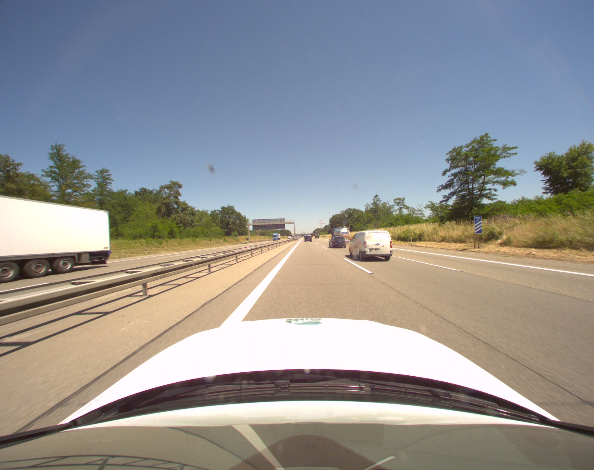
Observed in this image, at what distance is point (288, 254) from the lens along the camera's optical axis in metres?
19.0

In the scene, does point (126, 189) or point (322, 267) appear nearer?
point (322, 267)

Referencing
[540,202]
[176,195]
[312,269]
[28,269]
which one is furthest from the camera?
[176,195]

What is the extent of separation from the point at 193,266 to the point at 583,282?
1243cm

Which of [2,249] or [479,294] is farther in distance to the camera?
[2,249]

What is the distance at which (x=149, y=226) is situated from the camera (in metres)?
41.5

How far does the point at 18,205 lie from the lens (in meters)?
11.1

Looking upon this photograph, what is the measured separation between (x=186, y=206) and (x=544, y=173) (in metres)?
97.7

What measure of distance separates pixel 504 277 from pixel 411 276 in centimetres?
298

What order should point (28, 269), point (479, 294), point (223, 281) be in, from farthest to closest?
point (28, 269), point (223, 281), point (479, 294)

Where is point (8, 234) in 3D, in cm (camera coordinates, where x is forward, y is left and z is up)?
(1065, 1402, -3)

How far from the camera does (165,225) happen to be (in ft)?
153

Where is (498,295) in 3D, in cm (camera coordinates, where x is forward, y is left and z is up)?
(547, -486, -150)

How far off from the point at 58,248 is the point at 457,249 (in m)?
29.4

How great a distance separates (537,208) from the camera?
2816cm

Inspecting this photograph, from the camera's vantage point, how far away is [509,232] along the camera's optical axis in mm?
17361

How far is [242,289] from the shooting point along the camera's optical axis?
6459mm

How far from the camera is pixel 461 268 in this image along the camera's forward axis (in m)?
9.90

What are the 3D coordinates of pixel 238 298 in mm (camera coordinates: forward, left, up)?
(5478, 1542, -1584)

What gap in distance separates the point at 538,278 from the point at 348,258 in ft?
28.6

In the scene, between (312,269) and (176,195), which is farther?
(176,195)

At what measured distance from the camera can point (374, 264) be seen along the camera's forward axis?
1177 centimetres

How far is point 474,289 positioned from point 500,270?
4.51 meters
